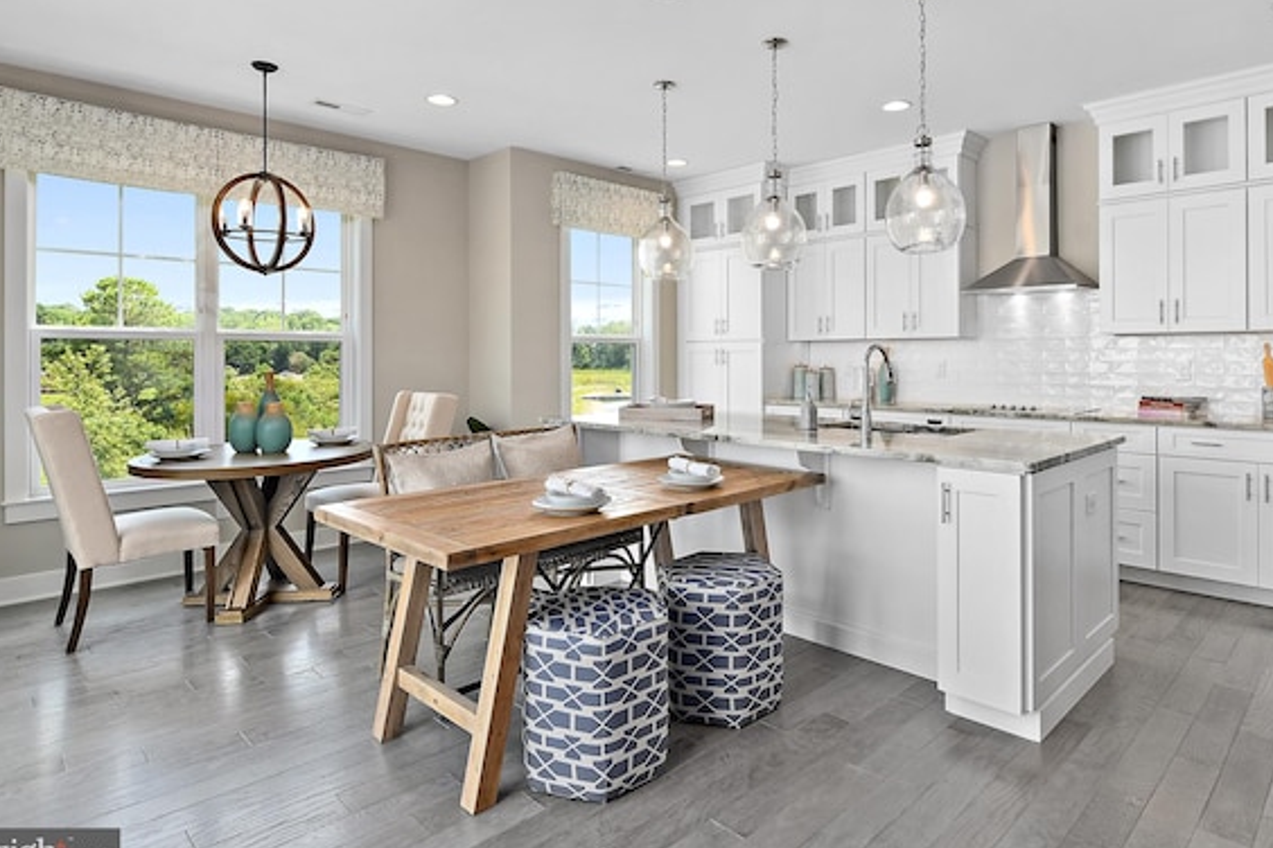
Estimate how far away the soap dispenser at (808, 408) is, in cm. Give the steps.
Edge pixels: (808, 377), (808, 432)
Actual size ≈ 23.5 cm
Size in pixels = 432 - 377 = 55 px
Focal length ≈ 810 px
Depth = focal length · actual size / size in pixels = 810 · 23.5 / 55 = 346.1 cm
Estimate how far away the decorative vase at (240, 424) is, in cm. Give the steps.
Edge pixels: (242, 400), (241, 454)
Actual size ≈ 26.6 cm
Size in pixels = √((242 - 241)² + (454 - 400)²) = 54 px
Depth = focal length · actual size / size in pixels = 810 · 26.6 / 54 = 399.0 cm
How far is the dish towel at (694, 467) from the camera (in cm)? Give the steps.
Edge pixels: (667, 463), (721, 472)
Actual size ≈ 19.8 cm
Size in pixels = √((721 - 667)² + (472 - 463)²) = 55 px
Depth = focal length · actual size / size in pixels = 810 · 19.8 / 55 = 291.6 cm
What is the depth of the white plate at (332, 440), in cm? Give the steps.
Edge pixels: (310, 440), (354, 440)
Actual size ≈ 23.4 cm
Size in pixels = 354 - 310 = 44 px
Depth = focal length · actual size / size in pixels = 810 · 23.4 / 44 = 430.8 cm
